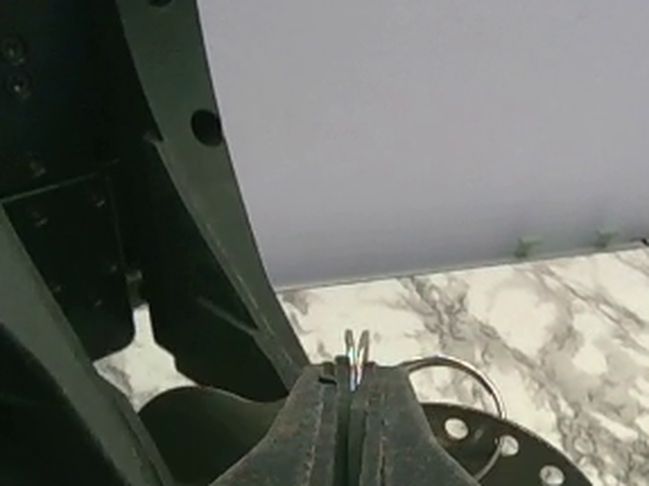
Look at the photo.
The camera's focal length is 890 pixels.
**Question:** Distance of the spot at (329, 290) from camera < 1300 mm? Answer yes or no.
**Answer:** yes

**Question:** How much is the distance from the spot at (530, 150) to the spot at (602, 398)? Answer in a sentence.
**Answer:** The distance from the spot at (530, 150) to the spot at (602, 398) is 301 mm.

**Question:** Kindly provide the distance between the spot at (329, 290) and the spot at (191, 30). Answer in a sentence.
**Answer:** The estimated distance from the spot at (191, 30) to the spot at (329, 290) is 618 mm.

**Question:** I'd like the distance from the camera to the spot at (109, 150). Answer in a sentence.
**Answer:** In this image, the depth of the spot at (109, 150) is roughly 212 mm.

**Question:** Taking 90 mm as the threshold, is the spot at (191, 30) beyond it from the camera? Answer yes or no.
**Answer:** yes

